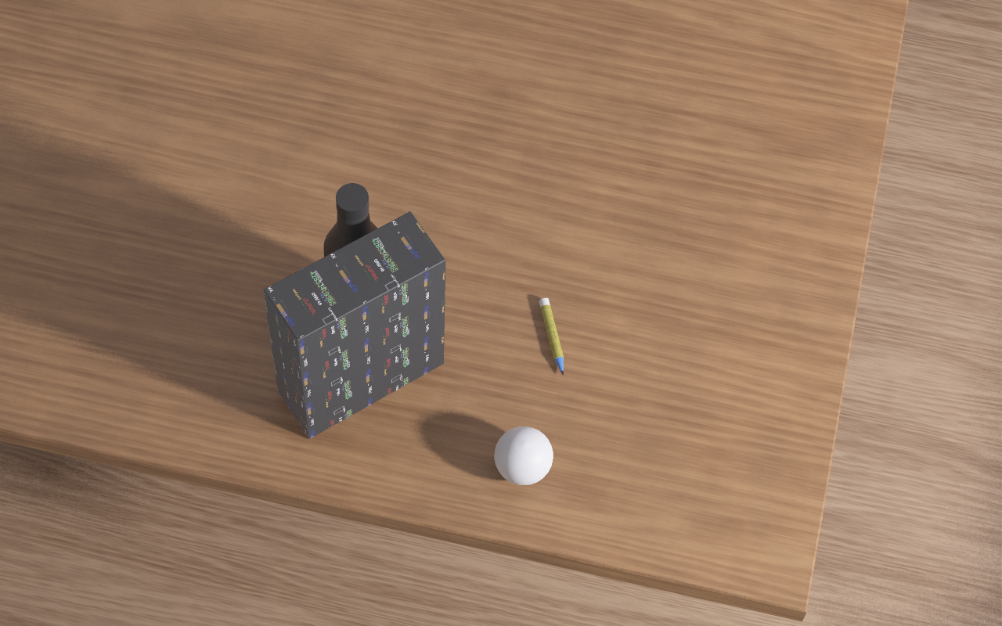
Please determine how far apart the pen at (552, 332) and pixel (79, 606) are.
Close to 87 centimetres.

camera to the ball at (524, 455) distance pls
Its depth is about 199 centimetres.

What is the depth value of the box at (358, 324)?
Its depth is about 190 centimetres.

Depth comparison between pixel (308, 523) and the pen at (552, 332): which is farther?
Pixel (308, 523) is more distant.

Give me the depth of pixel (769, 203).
Looks like 219 centimetres.

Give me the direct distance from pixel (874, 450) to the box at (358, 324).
About 109 centimetres apart.

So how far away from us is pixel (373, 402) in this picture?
It's roughly 206 centimetres from the lens.

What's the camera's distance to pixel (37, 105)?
221 centimetres or so.

